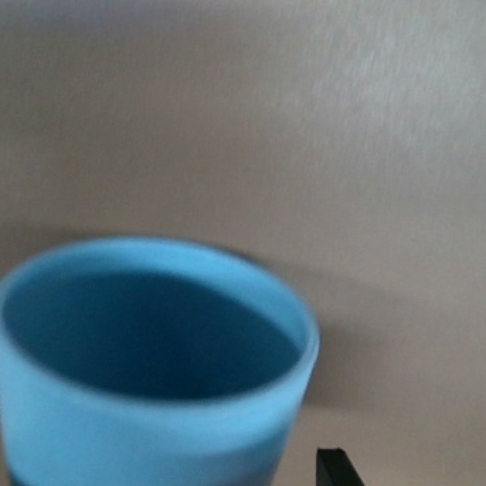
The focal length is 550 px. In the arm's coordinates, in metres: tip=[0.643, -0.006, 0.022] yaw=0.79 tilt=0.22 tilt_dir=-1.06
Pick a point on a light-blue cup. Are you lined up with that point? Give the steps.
Light-blue cup: at (155, 357)
Going straight down, the gripper lands at: (155, 459)
Gap right in the image ≈ -0.002 m
Gap up in the image ≈ 0.023 m
Image right, in the arm's axes = (cos(yaw), sin(yaw)) = (cos(0.79), sin(0.79)) = (0.704, 0.710)
Image up, in the arm's axes = (-sin(yaw), cos(yaw)) = (-0.710, 0.704)
Move = gap right × image right + gap up × image up = -0.002 × (0.704, 0.710) + 0.023 × (-0.710, 0.704) = (-0.018, 0.015) m
Goal = tip + move = (0.643, -0.006) + (-0.018, 0.015) = (0.625, 0.009) m
Length of the move = √((-0.018)² + 0.015²) = 0.023 m
Lined up (within 0.02 m)? 0.023 ≥ 0.02, so no
